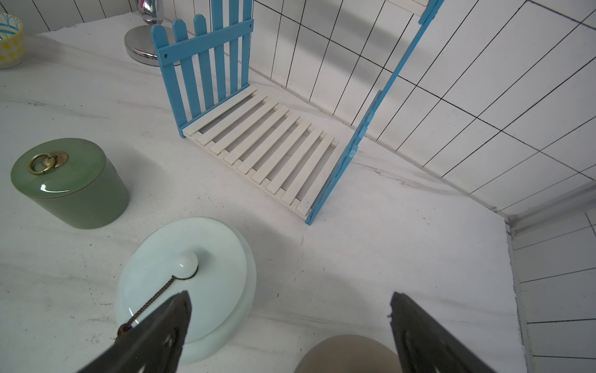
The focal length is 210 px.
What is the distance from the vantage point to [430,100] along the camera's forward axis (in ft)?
1.471

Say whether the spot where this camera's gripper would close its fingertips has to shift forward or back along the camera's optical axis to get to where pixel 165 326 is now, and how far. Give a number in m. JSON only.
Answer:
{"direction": "back", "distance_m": 0.019}

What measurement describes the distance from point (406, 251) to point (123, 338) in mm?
414

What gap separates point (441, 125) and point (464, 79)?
0.095 m

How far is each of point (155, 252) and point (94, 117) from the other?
0.360 meters

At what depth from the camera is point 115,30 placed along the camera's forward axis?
545 mm

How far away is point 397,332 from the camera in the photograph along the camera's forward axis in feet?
0.298

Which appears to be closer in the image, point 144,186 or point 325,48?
point 144,186

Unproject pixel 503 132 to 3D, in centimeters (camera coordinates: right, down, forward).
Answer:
(43.1, -10.2, 42.0)

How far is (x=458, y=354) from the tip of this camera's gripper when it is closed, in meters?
0.060

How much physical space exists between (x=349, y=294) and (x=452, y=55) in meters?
0.442

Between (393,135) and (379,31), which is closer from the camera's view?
(379,31)

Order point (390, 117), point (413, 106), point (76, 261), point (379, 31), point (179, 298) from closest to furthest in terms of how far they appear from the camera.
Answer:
point (179, 298), point (76, 261), point (379, 31), point (413, 106), point (390, 117)

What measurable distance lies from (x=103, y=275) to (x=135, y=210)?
88mm

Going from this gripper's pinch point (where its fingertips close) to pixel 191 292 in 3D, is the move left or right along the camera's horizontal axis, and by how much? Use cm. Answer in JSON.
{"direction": "left", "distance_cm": 8.1}

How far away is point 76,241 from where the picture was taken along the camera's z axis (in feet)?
0.894

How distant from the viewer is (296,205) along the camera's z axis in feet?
1.199

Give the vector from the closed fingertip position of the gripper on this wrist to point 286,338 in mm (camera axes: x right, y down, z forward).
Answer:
(-5, 131, 172)

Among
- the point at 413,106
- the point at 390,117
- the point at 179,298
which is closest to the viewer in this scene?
the point at 179,298

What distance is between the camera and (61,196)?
224mm

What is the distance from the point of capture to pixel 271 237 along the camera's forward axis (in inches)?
13.21

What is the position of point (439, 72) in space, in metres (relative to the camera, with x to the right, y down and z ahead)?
(0.297, -0.211, 0.413)

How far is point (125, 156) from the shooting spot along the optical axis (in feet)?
1.165

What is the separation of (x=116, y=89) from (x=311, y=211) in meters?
0.467

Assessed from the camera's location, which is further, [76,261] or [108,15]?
[108,15]

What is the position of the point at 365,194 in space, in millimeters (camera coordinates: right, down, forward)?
(155, 14, 430)

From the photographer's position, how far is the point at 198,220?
20.4cm
